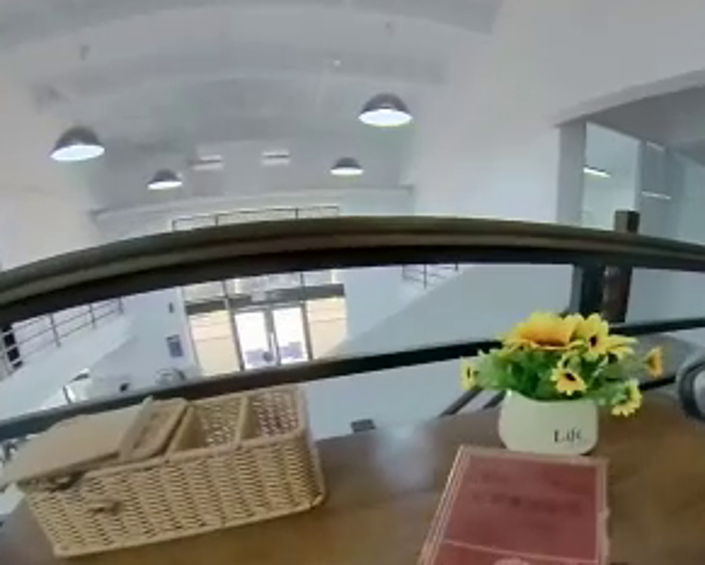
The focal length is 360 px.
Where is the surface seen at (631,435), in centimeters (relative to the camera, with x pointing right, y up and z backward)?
(36.4, -19.2, -35.9)

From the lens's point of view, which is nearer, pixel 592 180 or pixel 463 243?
pixel 463 243

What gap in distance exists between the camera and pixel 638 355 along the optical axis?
12.77 inches

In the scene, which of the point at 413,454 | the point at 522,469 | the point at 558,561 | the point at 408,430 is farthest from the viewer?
the point at 408,430

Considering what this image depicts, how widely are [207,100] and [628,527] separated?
6.51 metres

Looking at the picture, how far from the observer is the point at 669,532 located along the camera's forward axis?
0.618 ft

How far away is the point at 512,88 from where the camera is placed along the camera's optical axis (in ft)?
12.35

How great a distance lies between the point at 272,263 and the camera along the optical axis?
579 millimetres

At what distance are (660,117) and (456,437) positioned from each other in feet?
13.33

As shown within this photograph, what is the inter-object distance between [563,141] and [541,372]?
3789mm

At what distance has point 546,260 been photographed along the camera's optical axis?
661 mm

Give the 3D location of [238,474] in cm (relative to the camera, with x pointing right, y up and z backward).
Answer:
(-11.6, -16.7, -32.3)

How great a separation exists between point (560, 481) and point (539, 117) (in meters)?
4.10

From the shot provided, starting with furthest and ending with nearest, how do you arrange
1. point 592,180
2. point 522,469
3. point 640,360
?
point 592,180 > point 640,360 > point 522,469

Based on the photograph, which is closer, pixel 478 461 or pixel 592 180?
pixel 478 461

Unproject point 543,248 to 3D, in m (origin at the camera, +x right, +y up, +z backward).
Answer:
(0.352, 0.081, -0.645)

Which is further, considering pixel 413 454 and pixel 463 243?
pixel 463 243

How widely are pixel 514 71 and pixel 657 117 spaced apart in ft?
5.14

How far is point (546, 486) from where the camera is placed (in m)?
0.10

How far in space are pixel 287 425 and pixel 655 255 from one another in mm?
862

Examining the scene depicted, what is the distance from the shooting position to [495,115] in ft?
13.55

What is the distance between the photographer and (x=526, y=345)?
1.202 feet

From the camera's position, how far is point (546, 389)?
1.128 ft
